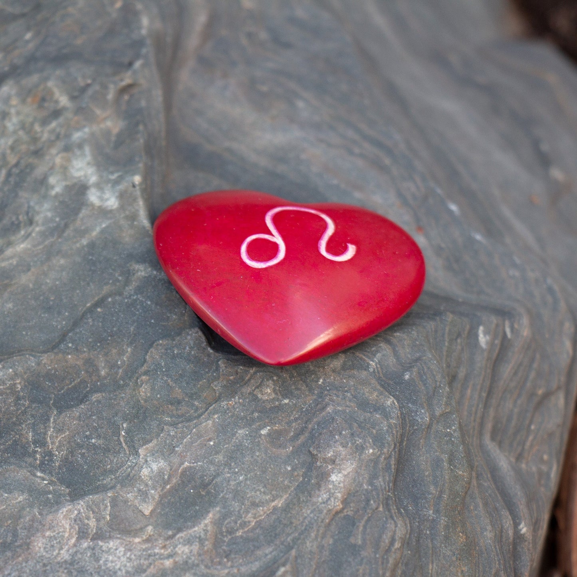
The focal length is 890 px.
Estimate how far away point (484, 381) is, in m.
0.165
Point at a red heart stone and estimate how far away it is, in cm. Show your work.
Position in the image: (287, 271)
Edge pixels: (155, 248), (419, 294)
Apparent size = √((419 - 155)² + (294 - 248)²) = 268 px
Actual size ≈ 4.4 cm
Depth = focal length × actual size / apparent size = 890 × 4.4 / 268 = 14.6 cm
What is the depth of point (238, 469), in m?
0.139
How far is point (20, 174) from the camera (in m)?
0.164
